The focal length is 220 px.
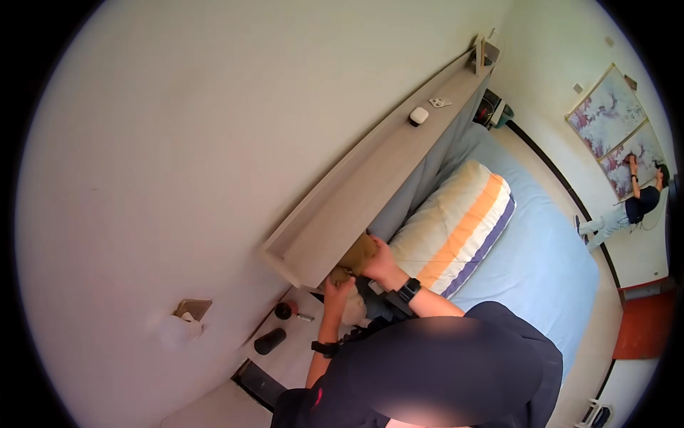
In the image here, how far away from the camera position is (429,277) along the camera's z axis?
76.1 centimetres

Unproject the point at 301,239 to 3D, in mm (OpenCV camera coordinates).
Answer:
(-107, 22, 488)

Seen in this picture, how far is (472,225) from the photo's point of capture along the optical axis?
836 mm

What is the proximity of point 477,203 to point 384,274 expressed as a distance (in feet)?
2.090

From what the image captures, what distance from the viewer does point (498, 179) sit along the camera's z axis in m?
0.861

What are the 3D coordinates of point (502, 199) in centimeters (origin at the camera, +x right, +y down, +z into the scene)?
(72.1, -14.2, 84.5)

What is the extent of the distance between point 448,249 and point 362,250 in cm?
46.6

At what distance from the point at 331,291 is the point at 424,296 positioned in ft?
0.677

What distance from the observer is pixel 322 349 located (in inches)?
16.72

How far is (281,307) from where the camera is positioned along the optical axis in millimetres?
852

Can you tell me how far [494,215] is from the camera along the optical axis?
2.747 ft

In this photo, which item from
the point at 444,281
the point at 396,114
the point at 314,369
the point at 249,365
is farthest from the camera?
the point at 249,365

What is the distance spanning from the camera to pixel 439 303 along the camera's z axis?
42.2 centimetres

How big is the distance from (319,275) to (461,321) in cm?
31.4

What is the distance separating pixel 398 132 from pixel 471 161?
62.5cm

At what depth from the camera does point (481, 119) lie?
1.222 meters

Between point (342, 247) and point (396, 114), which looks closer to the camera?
point (342, 247)

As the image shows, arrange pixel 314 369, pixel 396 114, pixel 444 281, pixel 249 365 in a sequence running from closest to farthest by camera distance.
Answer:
pixel 314 369, pixel 396 114, pixel 444 281, pixel 249 365

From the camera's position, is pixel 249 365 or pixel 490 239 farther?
pixel 249 365

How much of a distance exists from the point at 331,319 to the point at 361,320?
1.375ft

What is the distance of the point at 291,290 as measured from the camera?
0.943 m

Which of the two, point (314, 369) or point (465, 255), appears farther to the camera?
point (465, 255)

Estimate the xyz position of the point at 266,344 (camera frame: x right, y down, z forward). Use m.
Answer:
(-0.289, 0.403, 0.659)
